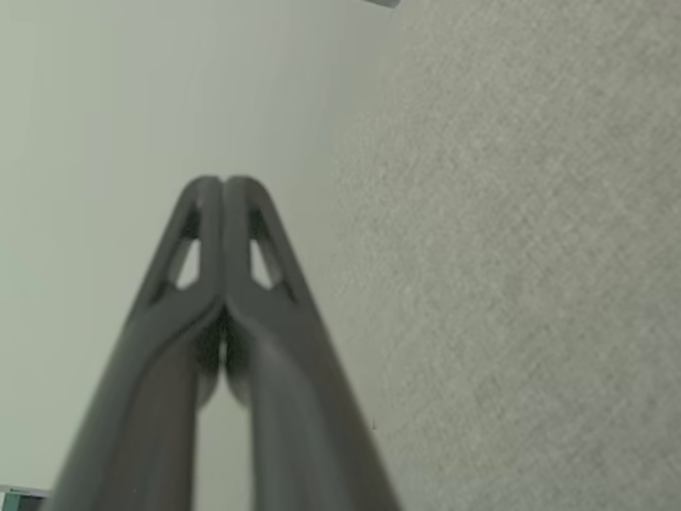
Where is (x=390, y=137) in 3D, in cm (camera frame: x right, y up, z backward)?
(2.4, 5.7, -34.0)

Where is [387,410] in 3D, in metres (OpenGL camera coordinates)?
(0.017, -0.059, -0.290)

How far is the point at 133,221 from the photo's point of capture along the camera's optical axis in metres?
0.82

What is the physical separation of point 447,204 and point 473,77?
0.166 ft

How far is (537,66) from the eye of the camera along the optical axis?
0.24m

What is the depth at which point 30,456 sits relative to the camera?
1.12m

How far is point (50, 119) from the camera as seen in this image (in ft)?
2.34

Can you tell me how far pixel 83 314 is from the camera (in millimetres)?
920

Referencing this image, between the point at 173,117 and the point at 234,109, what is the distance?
6.8 centimetres

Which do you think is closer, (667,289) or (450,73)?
(667,289)

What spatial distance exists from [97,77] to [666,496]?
653mm

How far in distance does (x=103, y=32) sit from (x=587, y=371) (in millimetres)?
603

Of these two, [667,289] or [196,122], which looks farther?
[196,122]

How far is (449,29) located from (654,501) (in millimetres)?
203

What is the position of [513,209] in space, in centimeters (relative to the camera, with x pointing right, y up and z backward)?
(5.5, 1.6, -23.6)

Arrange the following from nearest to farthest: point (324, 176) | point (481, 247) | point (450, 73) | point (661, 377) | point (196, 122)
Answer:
point (661, 377)
point (481, 247)
point (450, 73)
point (324, 176)
point (196, 122)

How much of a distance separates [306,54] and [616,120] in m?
0.54

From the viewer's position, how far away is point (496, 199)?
0.807ft

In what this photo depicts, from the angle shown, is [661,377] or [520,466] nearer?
[661,377]

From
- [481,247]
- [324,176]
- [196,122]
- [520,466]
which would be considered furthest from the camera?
[196,122]

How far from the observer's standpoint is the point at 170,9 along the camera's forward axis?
0.65 meters

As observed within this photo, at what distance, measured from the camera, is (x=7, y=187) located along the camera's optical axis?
2.514 feet

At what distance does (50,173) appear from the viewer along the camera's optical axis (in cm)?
76.0
